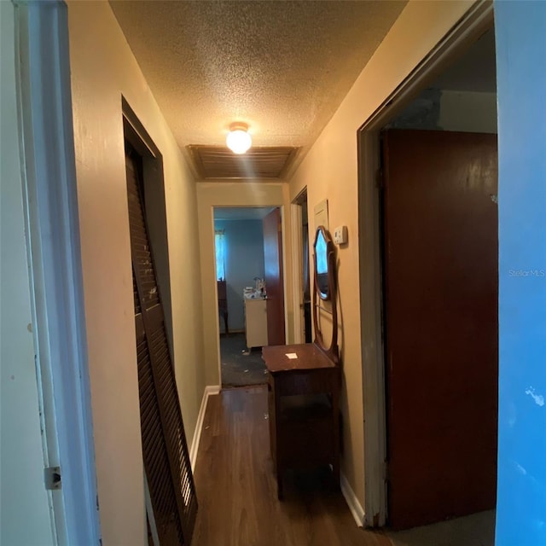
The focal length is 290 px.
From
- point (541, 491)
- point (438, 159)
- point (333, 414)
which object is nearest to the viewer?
point (541, 491)

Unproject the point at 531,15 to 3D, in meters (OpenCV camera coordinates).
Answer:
(0.47, -0.47, 0.53)

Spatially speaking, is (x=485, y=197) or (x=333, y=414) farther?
(x=333, y=414)

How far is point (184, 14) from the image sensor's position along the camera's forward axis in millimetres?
984

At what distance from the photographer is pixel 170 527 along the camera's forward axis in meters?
1.26

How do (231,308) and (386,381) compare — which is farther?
(231,308)

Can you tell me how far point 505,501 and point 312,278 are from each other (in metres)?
1.79

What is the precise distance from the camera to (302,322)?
2982 millimetres

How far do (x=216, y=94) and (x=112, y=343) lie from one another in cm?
129

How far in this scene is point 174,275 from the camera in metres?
1.81

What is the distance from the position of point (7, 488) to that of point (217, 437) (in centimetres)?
198

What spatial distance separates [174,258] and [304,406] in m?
1.30

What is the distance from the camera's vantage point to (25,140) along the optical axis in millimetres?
583

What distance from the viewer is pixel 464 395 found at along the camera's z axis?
1507 millimetres

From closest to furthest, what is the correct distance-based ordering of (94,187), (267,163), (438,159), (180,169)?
1. (94,187)
2. (438,159)
3. (180,169)
4. (267,163)

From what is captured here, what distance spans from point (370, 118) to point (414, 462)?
172 cm

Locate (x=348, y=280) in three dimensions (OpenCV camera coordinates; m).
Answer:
(0.42, 0.04, 1.61)

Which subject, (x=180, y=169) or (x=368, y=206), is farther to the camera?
(x=180, y=169)

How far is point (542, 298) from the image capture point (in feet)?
1.74

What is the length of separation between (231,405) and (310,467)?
1.27 meters

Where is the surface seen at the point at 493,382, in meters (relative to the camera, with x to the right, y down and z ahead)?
(1.17, 0.58, 1.53)

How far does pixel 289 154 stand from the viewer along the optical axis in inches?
96.3

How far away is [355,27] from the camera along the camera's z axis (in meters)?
1.08
